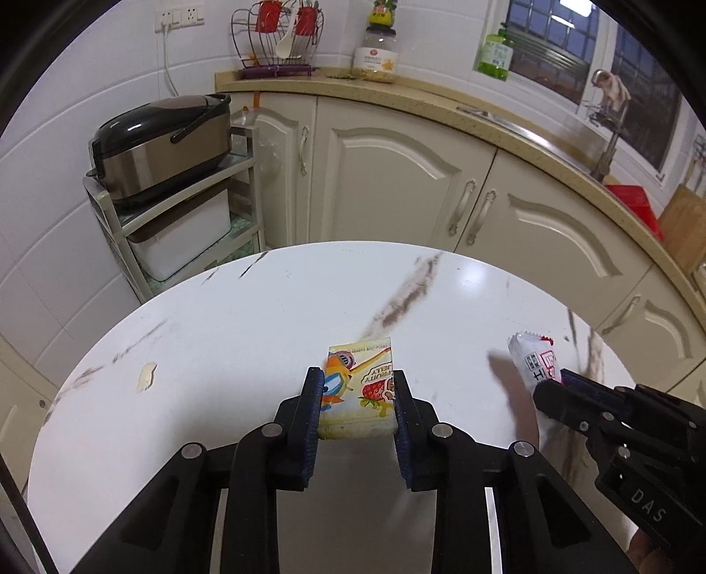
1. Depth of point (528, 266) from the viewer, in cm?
54.8
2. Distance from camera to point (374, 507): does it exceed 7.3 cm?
Yes
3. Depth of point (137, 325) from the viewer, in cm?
15.9
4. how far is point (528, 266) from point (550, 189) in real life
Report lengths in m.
0.192
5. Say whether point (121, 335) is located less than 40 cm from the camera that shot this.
Yes
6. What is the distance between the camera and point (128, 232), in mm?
442
